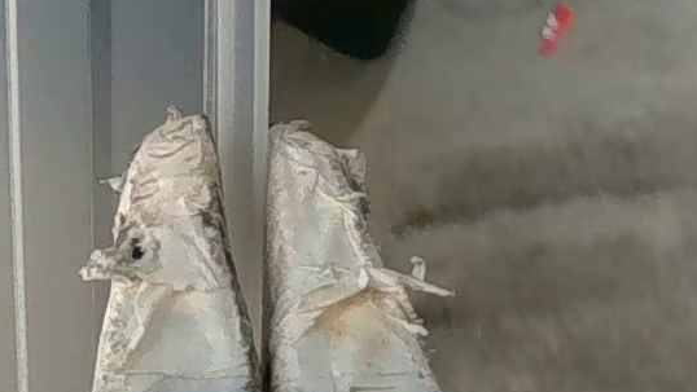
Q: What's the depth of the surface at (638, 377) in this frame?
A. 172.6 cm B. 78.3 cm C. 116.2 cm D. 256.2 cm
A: B
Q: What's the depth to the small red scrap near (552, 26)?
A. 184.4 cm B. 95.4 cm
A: B
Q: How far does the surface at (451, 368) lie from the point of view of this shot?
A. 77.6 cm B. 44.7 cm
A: A
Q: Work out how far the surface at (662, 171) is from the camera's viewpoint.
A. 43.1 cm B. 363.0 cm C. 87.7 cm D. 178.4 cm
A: C
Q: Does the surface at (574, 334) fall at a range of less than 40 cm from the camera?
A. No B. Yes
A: A
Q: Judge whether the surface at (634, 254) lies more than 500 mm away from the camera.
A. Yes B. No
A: A
